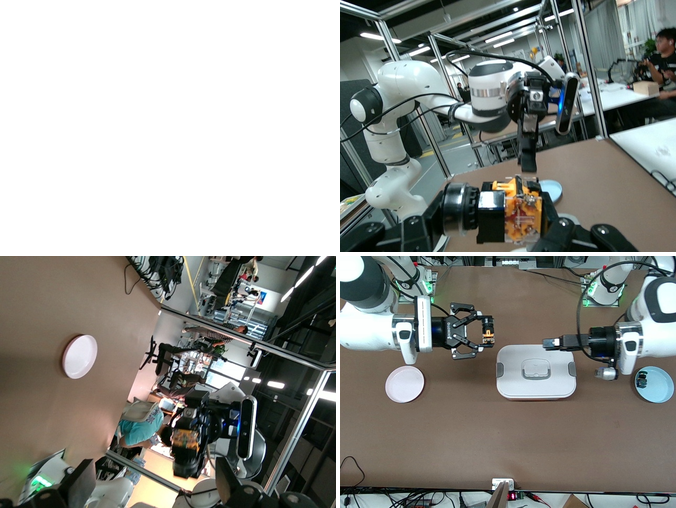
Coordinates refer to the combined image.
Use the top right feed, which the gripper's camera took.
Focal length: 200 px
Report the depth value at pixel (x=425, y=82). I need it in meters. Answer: It's roughly 0.550 meters from the lens.
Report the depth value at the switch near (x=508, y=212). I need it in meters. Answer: It's roughly 0.130 meters from the lens.
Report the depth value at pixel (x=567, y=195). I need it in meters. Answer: It's roughly 0.922 meters from the lens.
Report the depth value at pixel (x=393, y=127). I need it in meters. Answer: It's roughly 0.663 meters from the lens.
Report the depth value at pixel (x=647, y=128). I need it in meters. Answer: It's roughly 1.273 meters from the lens.
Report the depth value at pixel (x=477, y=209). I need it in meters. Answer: It's roughly 0.129 meters from the lens.
